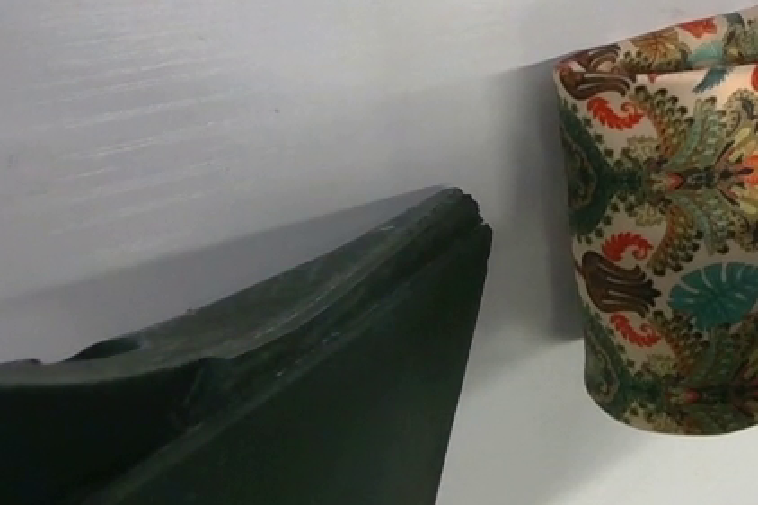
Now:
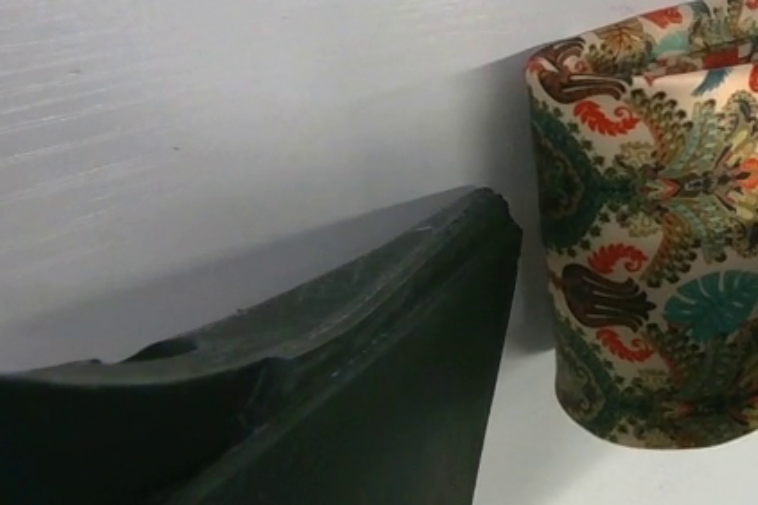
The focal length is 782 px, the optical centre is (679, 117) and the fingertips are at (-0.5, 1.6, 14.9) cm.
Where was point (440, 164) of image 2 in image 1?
[476, 155]
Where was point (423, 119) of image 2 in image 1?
[461, 113]
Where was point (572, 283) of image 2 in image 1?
[589, 269]
